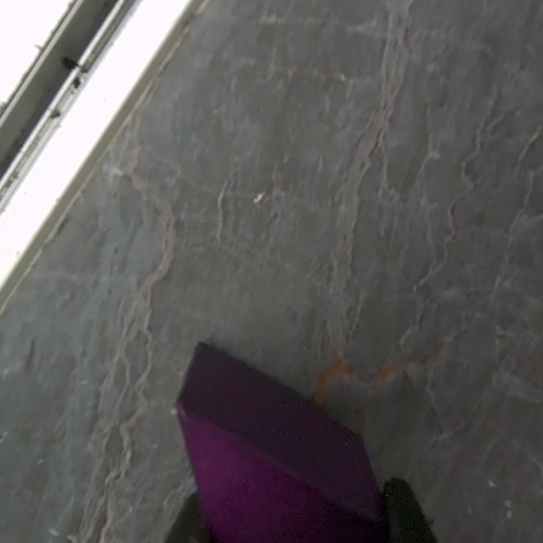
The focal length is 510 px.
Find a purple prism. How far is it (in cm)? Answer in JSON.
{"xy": [290, 497], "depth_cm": 8.5}
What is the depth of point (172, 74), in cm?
10.3
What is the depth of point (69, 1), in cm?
10.2
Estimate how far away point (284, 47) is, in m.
0.105
